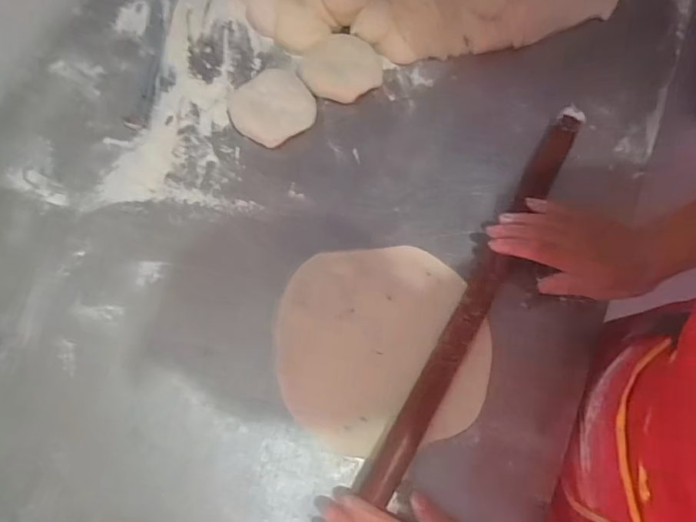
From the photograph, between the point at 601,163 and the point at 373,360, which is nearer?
the point at 373,360

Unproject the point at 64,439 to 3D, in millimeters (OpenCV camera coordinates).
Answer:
(-277, 175, 446)

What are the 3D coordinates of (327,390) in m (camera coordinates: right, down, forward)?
(-0.020, 0.130, 0.457)

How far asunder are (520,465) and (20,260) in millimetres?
571

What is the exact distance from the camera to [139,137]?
1.872 feet

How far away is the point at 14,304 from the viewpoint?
1.604 ft

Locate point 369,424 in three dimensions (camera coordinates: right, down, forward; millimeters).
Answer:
(22, 161, 450)

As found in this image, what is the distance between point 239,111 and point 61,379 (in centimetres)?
35.2

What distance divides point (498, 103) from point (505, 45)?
3.64 inches

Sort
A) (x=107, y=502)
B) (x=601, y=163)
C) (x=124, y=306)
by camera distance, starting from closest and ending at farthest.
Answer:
1. (x=107, y=502)
2. (x=124, y=306)
3. (x=601, y=163)

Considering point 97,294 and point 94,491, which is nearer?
point 94,491

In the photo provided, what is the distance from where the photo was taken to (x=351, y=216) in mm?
525

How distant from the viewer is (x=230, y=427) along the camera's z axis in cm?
44.7

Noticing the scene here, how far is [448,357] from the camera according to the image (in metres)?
0.447

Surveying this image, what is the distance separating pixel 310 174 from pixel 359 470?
328mm

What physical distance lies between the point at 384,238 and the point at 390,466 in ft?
0.772

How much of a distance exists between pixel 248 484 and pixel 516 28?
2.049 feet

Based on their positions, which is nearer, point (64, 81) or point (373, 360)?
point (373, 360)

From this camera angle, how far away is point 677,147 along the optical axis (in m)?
1.504

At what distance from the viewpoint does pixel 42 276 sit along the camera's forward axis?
501 mm

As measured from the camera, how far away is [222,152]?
0.561 metres

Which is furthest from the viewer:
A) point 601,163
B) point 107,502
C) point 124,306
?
point 601,163

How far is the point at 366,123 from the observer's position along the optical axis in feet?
1.870
